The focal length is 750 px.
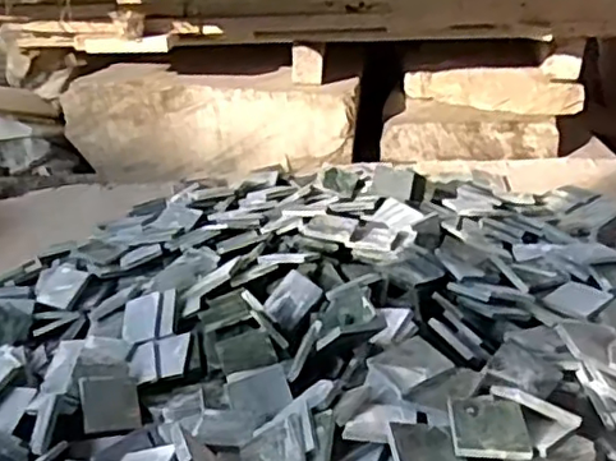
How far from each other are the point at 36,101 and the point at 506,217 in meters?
0.741

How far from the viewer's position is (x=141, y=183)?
44.24 inches

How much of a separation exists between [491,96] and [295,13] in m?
0.329

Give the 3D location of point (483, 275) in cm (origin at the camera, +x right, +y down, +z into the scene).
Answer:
(16.5, 4.2, 70.5)

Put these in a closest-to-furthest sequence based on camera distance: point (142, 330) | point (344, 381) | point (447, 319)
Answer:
point (344, 381)
point (447, 319)
point (142, 330)

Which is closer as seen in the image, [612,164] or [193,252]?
[193,252]

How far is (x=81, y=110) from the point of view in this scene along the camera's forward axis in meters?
1.095

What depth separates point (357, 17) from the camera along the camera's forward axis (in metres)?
0.995

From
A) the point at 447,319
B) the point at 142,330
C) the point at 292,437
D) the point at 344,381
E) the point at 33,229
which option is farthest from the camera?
the point at 33,229

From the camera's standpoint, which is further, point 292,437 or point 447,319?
point 447,319

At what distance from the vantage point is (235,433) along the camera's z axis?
0.547 m

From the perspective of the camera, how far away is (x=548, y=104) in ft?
3.532

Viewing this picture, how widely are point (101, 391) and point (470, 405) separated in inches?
12.52

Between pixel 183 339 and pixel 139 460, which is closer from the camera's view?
pixel 139 460

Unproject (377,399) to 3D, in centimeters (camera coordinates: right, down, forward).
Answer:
(5.1, 12.4, 55.4)

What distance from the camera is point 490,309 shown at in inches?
26.13

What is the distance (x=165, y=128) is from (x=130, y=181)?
0.102m

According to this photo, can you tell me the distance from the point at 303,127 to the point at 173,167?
211 millimetres

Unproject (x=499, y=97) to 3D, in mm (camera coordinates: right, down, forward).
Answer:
(286, -199, 1119)

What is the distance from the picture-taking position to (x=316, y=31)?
1.037 meters

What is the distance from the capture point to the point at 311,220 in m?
0.794

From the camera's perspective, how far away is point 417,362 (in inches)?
22.29

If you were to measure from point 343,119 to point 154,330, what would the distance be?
1.545 ft
